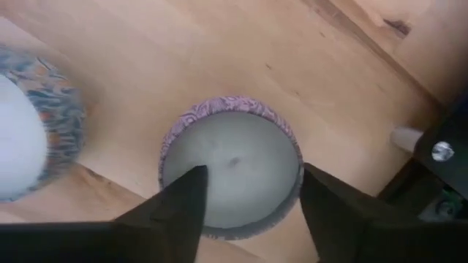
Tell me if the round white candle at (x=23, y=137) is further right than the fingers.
No
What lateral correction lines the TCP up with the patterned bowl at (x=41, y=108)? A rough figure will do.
Left: 8 cm
